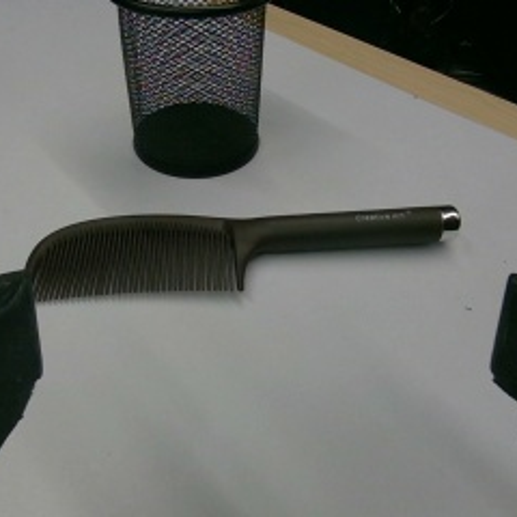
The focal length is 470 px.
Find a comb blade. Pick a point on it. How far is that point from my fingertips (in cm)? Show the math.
Where the fingertips would meet: at (262, 285), depth ~ 11.2 cm
Comb blade: at (136, 253), depth ~ 23.2 cm
Forward = object depth - fingertip depth = 23.2 - 11.2 = 12.0 cm
Right of the fingertips ~ -5.3 cm
Down from the fingertips ~ -0.9 cm
Total distance = sqrt(forward**2 + right**2 + down**2) = sqrt(12.0**2 + (-5.3)**2 + (-0.9)**2) = 13.1 cm
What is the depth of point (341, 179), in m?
0.287
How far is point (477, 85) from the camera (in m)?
1.677
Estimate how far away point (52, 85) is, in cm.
36.9
